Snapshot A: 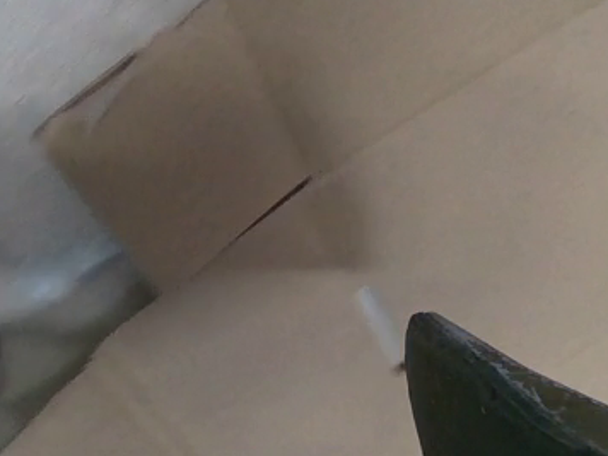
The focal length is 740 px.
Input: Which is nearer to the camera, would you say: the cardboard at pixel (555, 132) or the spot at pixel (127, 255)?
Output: spot at pixel (127, 255)
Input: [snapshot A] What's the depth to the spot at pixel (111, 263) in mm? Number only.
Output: 150
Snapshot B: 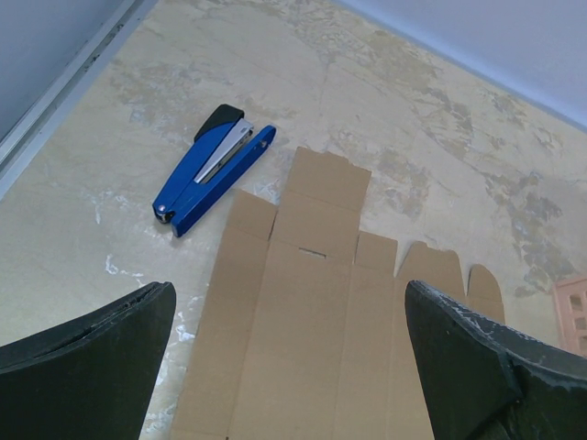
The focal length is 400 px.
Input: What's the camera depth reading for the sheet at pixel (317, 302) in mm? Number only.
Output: 385
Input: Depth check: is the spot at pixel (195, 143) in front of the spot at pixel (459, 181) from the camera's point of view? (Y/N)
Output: Y
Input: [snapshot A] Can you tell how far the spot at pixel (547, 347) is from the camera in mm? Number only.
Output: 203
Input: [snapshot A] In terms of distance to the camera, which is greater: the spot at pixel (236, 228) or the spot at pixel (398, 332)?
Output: spot at pixel (398, 332)
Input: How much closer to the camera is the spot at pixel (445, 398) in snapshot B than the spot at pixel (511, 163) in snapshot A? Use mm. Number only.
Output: 69
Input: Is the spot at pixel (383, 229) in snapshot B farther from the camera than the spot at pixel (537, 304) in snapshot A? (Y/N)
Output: Y
